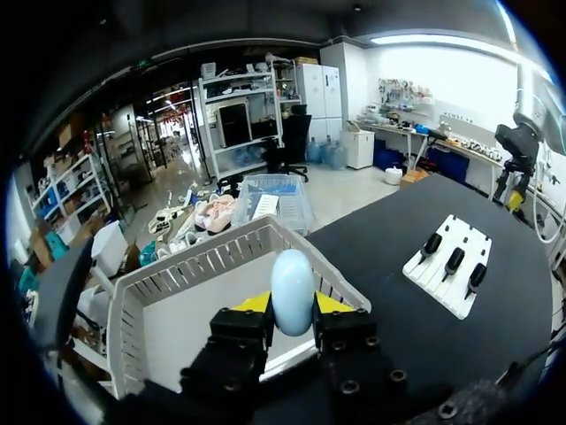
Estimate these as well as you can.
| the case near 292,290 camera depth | 9 cm. |
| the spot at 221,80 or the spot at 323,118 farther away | The spot at 323,118. |
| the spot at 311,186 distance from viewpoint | 242 cm. |
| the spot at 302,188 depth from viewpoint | 73 cm. |
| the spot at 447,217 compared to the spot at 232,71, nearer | The spot at 447,217. |
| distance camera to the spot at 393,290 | 26 cm. |
